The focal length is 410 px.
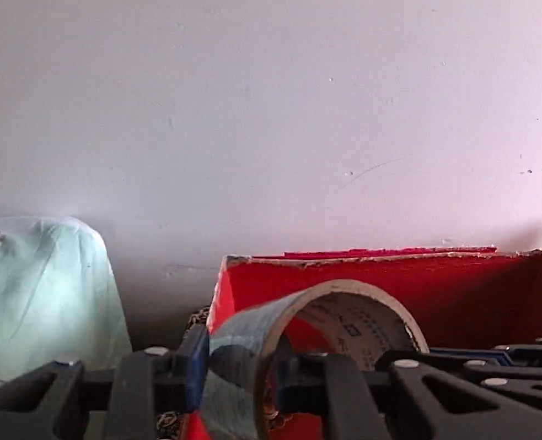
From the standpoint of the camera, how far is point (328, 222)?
439 mm

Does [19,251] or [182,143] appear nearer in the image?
[19,251]

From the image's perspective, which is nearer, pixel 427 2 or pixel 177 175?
pixel 427 2

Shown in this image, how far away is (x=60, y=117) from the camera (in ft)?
1.255

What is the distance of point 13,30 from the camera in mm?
333

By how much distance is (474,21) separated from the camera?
330mm

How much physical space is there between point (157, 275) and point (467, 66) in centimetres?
40.7

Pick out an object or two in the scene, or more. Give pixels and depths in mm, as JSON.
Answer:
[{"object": "pale green pillow", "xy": [27, 298], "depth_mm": 287}, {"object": "open red cardboard box", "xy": [485, 292], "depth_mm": 342}]

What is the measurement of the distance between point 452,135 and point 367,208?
120mm

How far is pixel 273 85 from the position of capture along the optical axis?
1.216ft

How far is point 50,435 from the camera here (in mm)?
56

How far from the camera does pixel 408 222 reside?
43.6cm

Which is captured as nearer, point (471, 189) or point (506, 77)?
point (506, 77)

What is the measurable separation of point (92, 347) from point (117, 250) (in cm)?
13.0

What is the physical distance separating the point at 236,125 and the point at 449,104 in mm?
213

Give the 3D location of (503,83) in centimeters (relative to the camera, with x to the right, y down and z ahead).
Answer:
(23.9, -14.1, 35.9)

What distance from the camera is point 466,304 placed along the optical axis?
34.8 centimetres

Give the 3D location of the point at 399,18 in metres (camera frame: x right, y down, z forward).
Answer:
(0.119, -0.185, 0.335)
